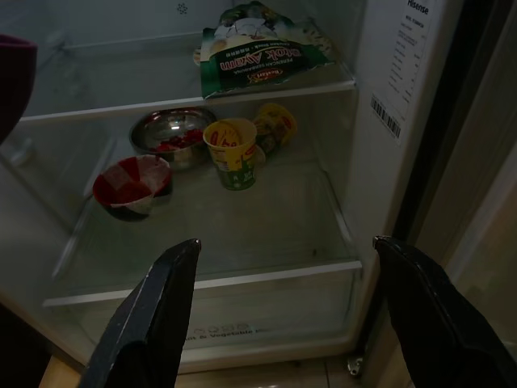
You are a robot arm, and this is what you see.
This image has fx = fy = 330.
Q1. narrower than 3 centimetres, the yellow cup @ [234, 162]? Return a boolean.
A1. False

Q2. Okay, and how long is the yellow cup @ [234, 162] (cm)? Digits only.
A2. 12.0

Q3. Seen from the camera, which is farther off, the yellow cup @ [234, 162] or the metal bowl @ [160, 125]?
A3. metal bowl

